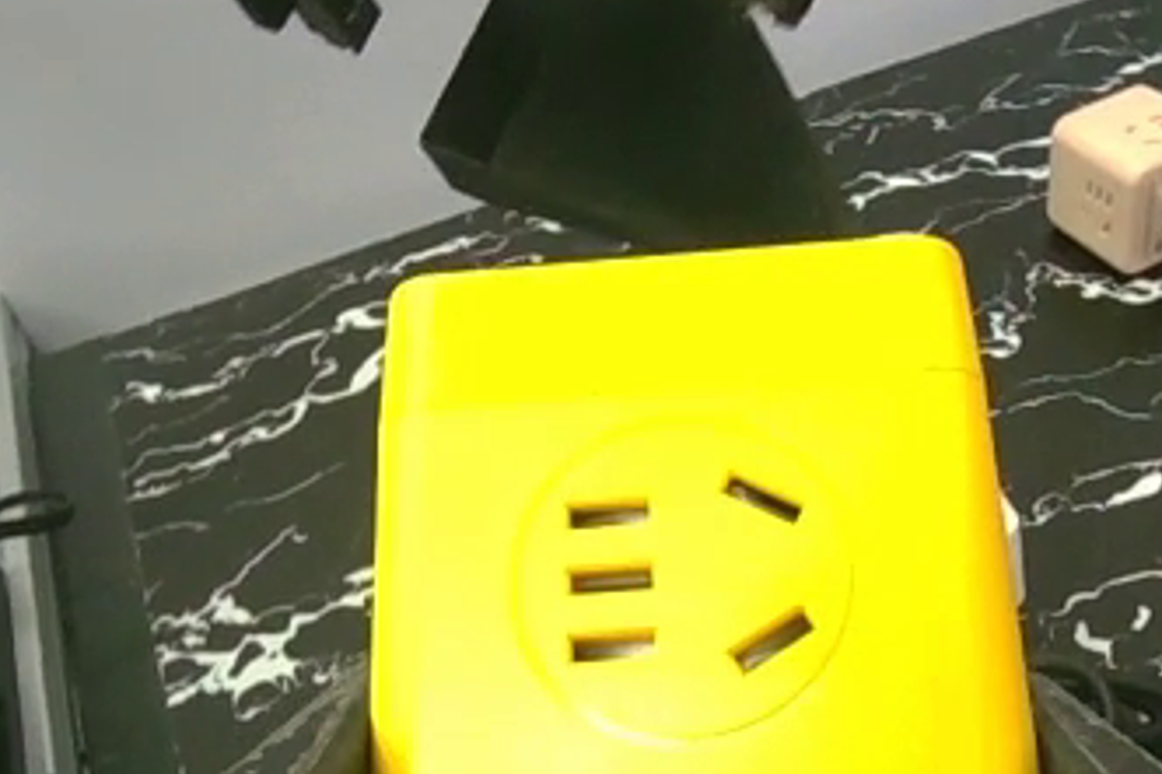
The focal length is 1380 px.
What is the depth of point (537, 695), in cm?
11.9
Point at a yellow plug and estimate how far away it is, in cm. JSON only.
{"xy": [701, 656], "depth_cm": 11.9}
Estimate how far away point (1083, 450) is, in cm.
54.1
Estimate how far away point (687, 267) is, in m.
0.14
